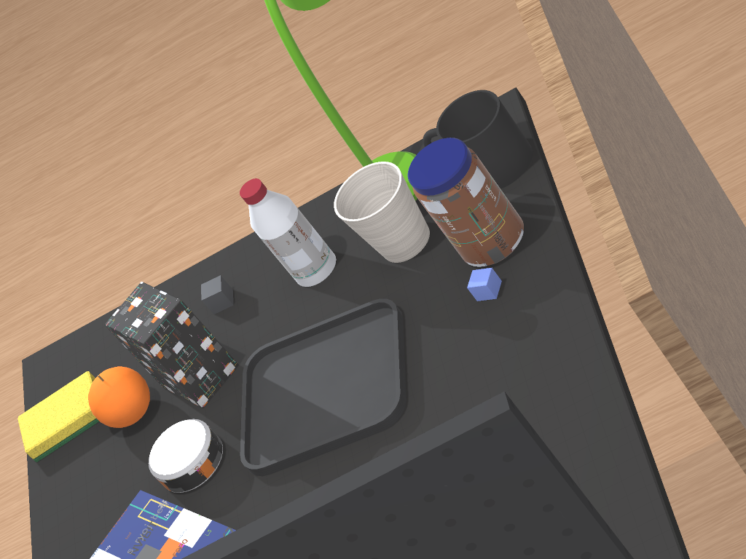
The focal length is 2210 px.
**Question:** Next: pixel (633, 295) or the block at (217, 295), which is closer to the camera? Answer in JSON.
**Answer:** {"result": "pixel (633, 295)"}

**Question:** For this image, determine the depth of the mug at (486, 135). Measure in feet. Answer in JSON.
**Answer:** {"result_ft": 8.4}

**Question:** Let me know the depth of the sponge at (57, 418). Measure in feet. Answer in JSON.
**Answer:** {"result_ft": 8.9}

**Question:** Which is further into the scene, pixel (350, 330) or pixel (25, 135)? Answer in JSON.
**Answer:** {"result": "pixel (25, 135)"}

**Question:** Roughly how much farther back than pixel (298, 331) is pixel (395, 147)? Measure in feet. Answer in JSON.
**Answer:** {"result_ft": 5.7}

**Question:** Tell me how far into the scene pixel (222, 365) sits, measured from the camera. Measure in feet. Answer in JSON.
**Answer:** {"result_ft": 8.6}

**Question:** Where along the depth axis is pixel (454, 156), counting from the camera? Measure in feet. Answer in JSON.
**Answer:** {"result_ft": 8.0}

